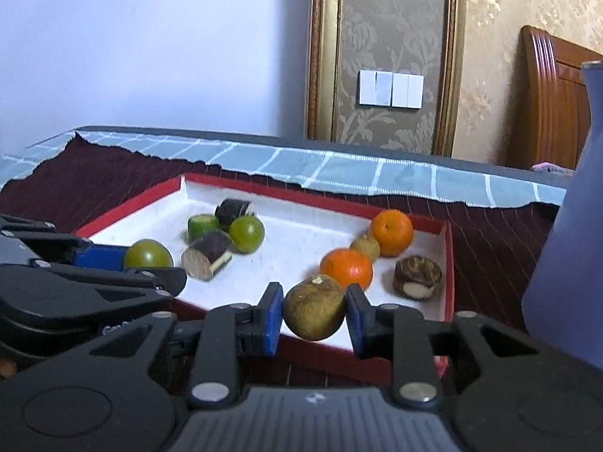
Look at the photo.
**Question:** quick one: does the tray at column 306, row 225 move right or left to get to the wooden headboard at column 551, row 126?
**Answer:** right

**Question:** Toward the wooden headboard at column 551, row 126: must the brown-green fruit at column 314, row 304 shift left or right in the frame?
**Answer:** right

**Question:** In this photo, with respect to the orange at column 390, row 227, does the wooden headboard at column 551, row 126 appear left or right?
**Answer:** right

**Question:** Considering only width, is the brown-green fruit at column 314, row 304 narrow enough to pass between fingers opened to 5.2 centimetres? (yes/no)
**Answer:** yes

